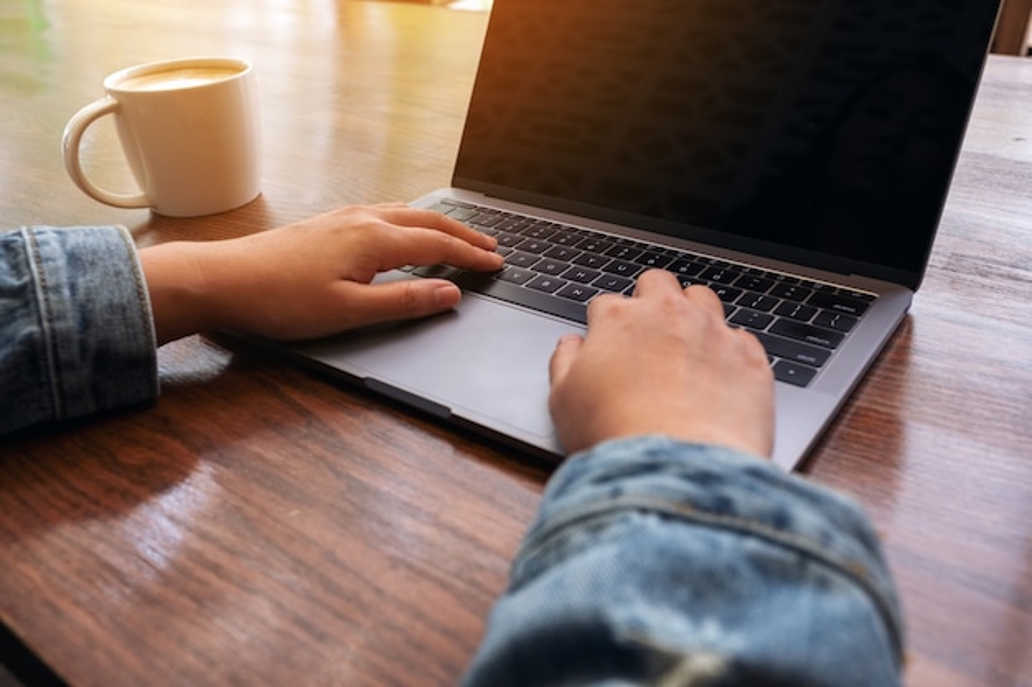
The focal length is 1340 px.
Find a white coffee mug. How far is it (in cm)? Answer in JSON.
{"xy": [178, 135], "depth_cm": 81.2}
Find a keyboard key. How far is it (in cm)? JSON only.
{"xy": [793, 350], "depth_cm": 61.9}
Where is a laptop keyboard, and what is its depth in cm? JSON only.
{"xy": [617, 266], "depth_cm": 70.9}
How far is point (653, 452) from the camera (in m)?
0.49
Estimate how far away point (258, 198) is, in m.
0.87
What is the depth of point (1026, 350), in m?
0.65
